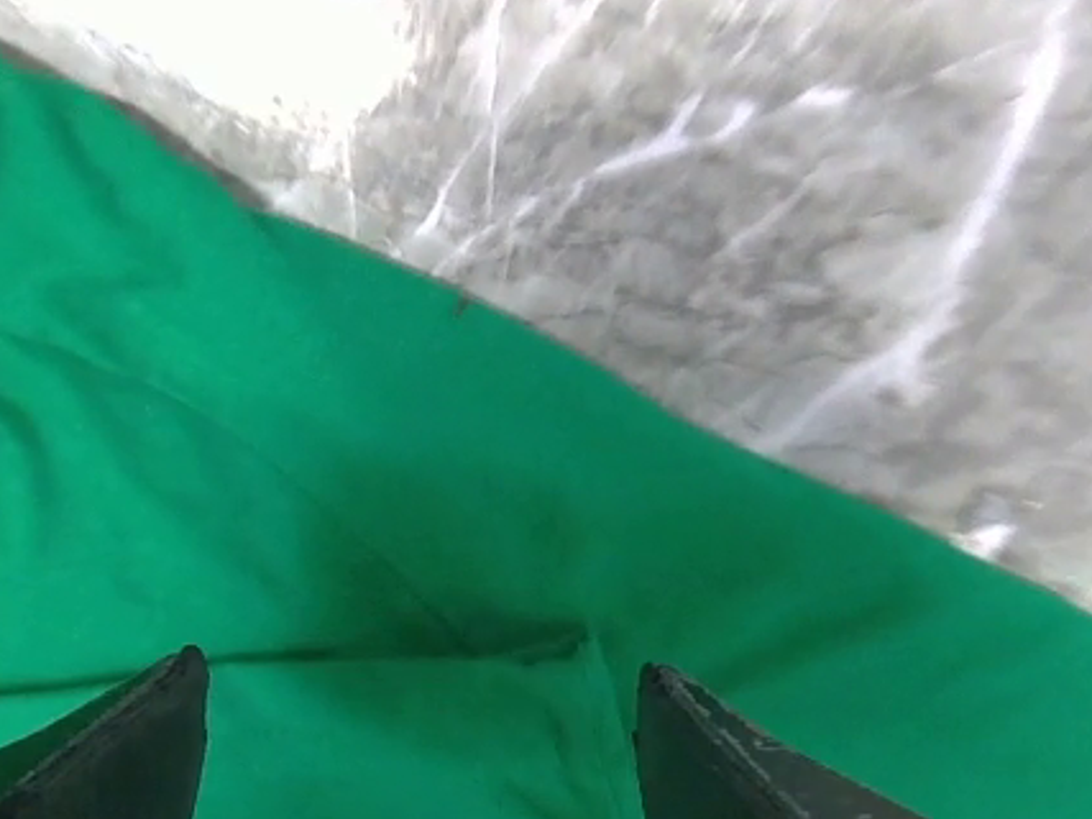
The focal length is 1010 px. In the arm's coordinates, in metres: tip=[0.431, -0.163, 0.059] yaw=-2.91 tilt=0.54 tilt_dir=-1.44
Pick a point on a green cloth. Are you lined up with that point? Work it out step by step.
Green cloth: at (16, 415)
Spot straight below the gripper: (415, 580)
Offset right in the image: about -0.071 m
Offset up in the image: about 0.031 m
Image right, in the arm's axes = (cos(yaw), sin(yaw)) = (cos(-2.91), sin(-2.91)) = (-0.973, -0.230)
Image up, in the arm's axes = (-sin(yaw), cos(yaw)) = (0.230, -0.973)
Move = offset right * image right + offset up * image up = -0.071 * (-0.973, -0.230) + 0.031 * (0.230, -0.973) = (0.076, -0.014) m
New position = tip + move = (0.431, -0.163) + (0.076, -0.014) = (0.507, -0.177) m
Distance to move = sqrt(0.076^2 + (-0.014)^2) = 0.077 m
Lined up (within 0.02 m)? 0.077 >= 0.02, so no
